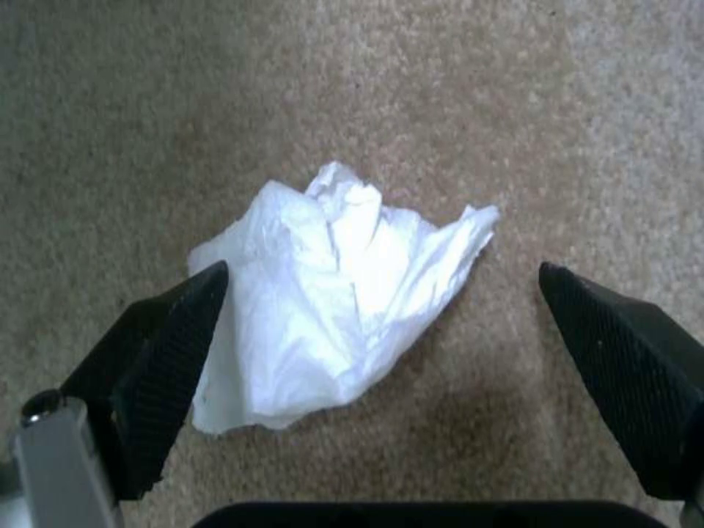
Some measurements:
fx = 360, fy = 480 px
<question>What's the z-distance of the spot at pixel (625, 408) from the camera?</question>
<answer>0.083 m</answer>
